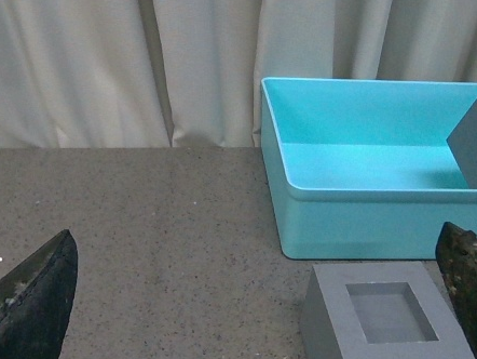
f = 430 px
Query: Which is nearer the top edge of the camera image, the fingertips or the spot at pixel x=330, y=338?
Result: the fingertips
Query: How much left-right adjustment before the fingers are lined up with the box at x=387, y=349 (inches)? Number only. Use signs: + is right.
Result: 4.2
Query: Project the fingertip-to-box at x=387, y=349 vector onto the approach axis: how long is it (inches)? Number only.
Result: 4.1
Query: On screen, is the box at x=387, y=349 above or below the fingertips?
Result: below
